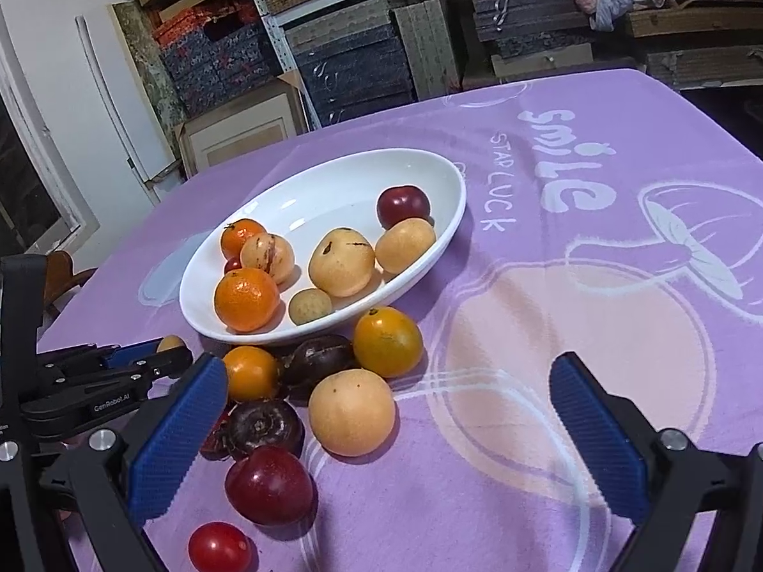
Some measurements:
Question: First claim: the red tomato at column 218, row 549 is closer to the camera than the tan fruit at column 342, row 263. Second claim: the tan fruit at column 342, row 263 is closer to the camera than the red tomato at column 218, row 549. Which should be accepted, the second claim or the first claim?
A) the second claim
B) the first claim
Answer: B)

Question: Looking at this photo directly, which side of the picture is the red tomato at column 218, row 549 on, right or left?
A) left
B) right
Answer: A)

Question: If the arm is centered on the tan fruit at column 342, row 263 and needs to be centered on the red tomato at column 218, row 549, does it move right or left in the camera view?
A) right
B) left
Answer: B)

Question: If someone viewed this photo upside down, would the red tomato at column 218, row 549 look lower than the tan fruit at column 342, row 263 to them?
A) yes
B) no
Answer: B)

